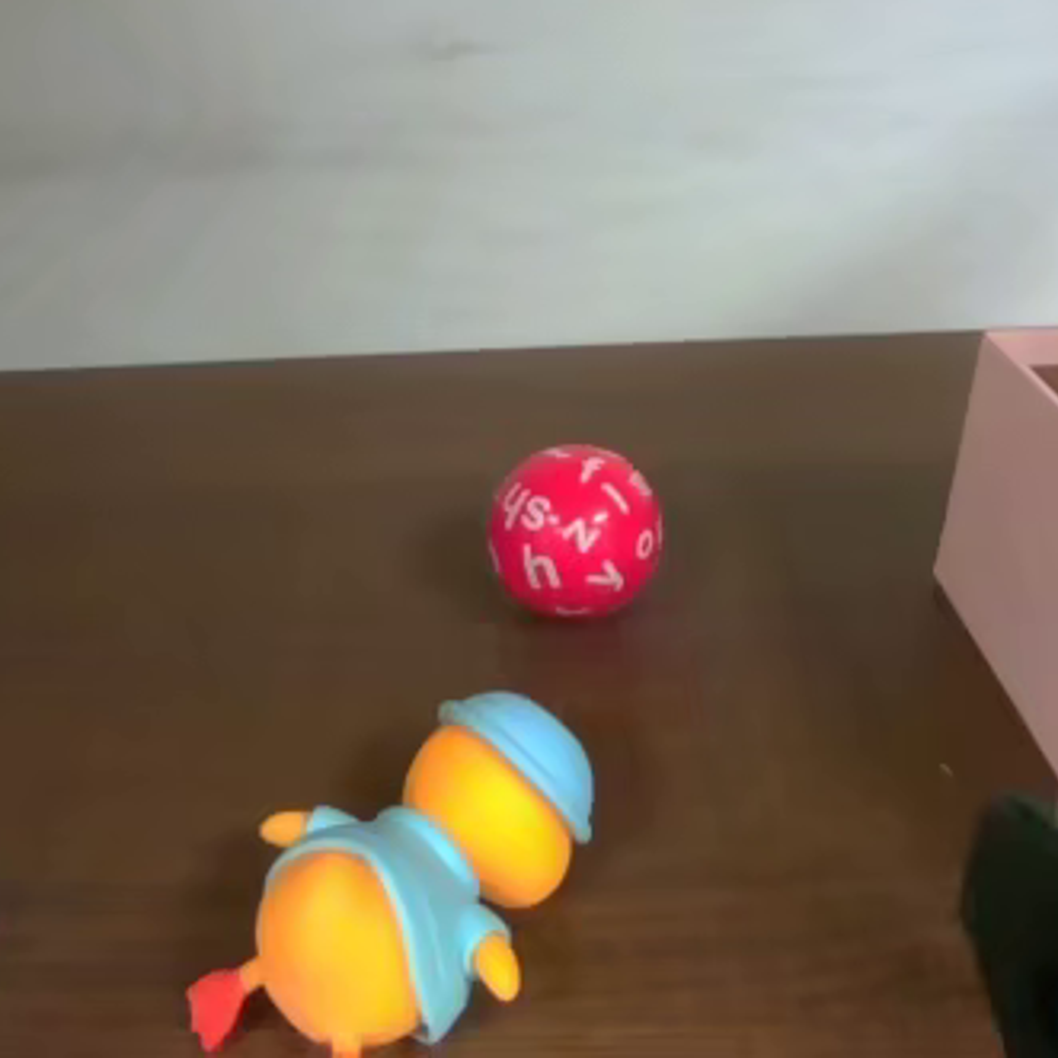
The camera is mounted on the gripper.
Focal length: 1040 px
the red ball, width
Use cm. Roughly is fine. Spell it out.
Six centimetres

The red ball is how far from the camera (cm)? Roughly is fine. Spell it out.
Thirty-seven centimetres

